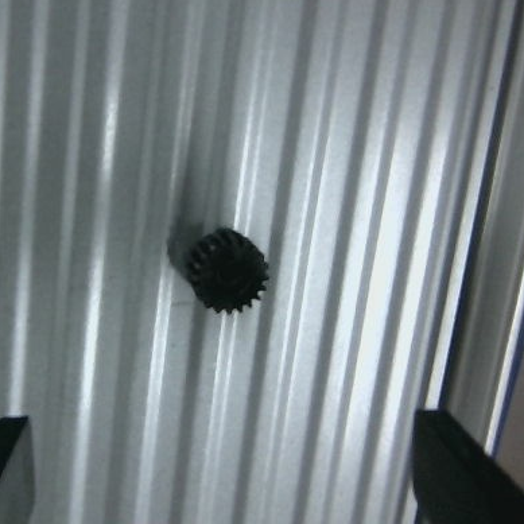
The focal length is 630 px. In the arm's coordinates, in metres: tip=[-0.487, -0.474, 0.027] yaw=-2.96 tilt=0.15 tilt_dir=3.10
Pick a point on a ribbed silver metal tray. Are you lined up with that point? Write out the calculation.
Ribbed silver metal tray: at (59, 76)
Going straight down, the gripper lands at: (198, 379)
Offset right in the image ≈ -0.036 m
Offset up in the image ≈ 0.090 m
Image right, in the arm's axes = (cos(yaw), sin(yaw)) = (cos(-2.96), sin(-2.96)) = (-0.984, -0.181)
Image up, in the arm's axes = (-sin(yaw), cos(yaw)) = (0.181, -0.984)
Move = offset right × image right + offset up × image up = -0.036 × (-0.984, -0.181) + 0.090 × (0.181, -0.984) = (0.052, -0.082) m
New position = tip + move = (-0.487, -0.474) + (0.052, -0.082) = (-0.435, -0.556) m
Distance to move = √(0.052² + (-0.082)²) = 0.097 m
Lined up (within 0.02 m)? 0.097 ≥ 0.02, so no
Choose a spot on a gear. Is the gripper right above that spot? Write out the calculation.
Gear: at (225, 267)
Going straight down, the gripper lands at: (198, 379)
Offset right in the image ≈ 0.006 m
Offset up in the image ≈ 0.038 m
Image right, in the arm's axes = (cos(yaw), sin(yaw)) = (cos(-2.96), sin(-2.96)) = (-0.984, -0.181)
Image up, in the arm's axes = (-sin(yaw), cos(yaw)) = (0.181, -0.984)
Move = offset right × image right + offset up × image up = 0.006 × (-0.984, -0.181) + 0.038 × (0.181, -0.984) = (0.001, -0.038) m
New position = tip + move = (-0.487, -0.474) + (0.001, -0.038) = (-0.486, -0.512) m
Distance to move = √(0.001² + (-0.038)²) = 0.038 m
Lined up (within 0.02 m)? 0.038 ≥ 0.02, so no
